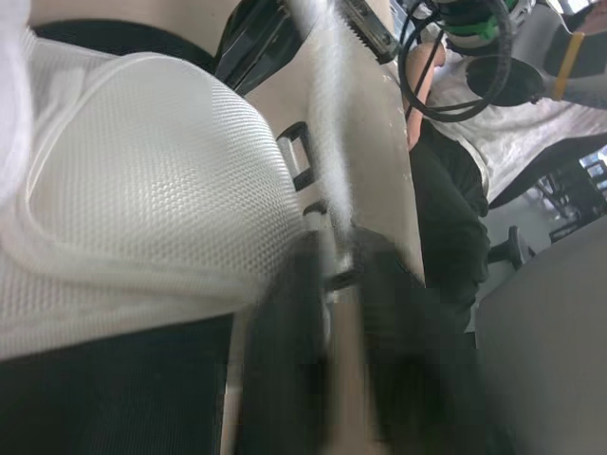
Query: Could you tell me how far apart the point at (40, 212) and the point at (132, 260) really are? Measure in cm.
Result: It comes to 2 centimeters.
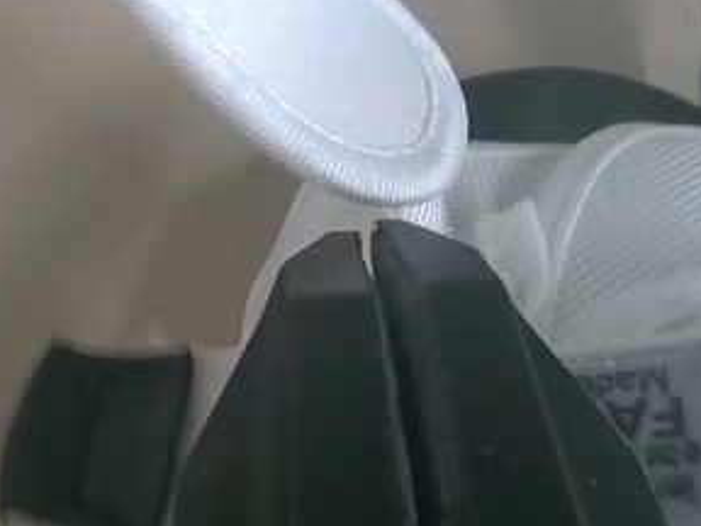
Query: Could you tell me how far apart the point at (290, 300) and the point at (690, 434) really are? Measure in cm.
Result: It comes to 4 centimeters.
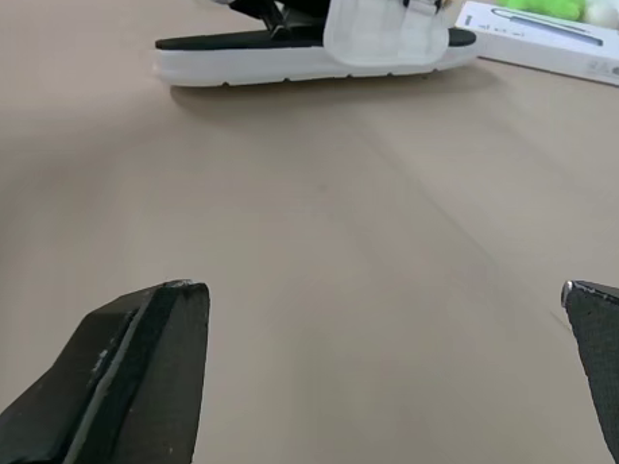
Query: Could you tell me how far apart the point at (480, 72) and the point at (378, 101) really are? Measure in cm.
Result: It comes to 13 centimeters.
